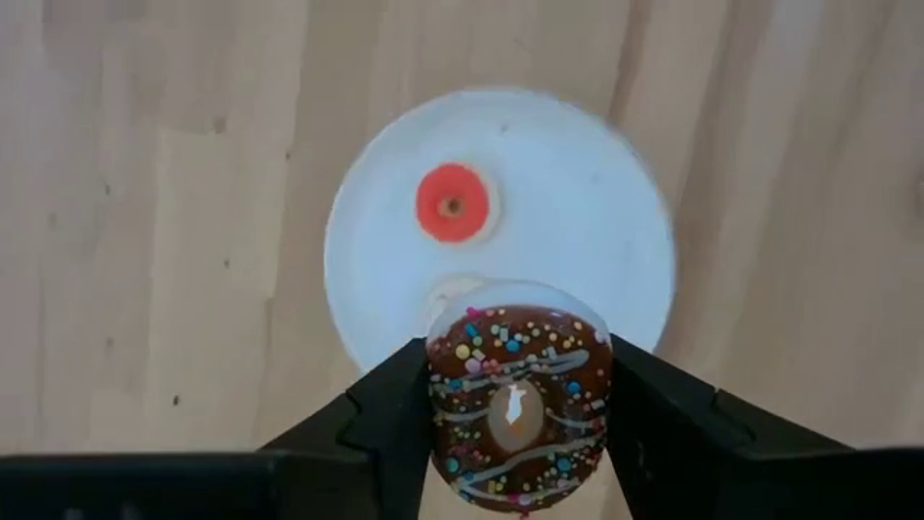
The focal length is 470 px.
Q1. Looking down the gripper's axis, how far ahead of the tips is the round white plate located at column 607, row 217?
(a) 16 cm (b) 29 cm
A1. a

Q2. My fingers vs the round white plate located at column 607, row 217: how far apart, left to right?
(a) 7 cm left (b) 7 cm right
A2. b

